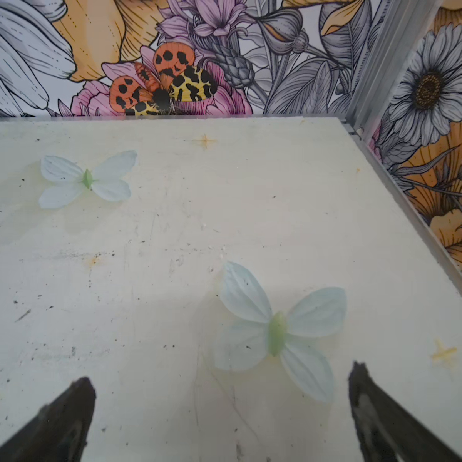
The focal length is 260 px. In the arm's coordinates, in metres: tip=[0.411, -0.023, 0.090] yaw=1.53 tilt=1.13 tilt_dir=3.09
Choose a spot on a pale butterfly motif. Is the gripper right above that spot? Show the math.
Pale butterfly motif: at (278, 332)
Going straight down, the gripper lands at: (215, 418)
Offset right in the picture ~ 0.046 m
Offset up in the picture ~ 0.051 m
Picture right, in the arm's axes = (cos(yaw), sin(yaw)) = (cos(1.53), sin(1.53)) = (0.041, 0.999)
Picture up, in the arm's axes = (-sin(yaw), cos(yaw)) = (-0.999, 0.041)
Move = offset right * picture right + offset up * picture up = 0.046 * (0.041, 0.999) + 0.051 * (-0.999, 0.041) = (-0.049, 0.048) m
New position = tip + move = (0.411, -0.023) + (-0.049, 0.048) = (0.362, 0.025) m
Distance to move = sqrt((-0.049)**2 + 0.048**2) = 0.069 m
Lined up (within 0.02 m)? 0.069 >= 0.02, so no
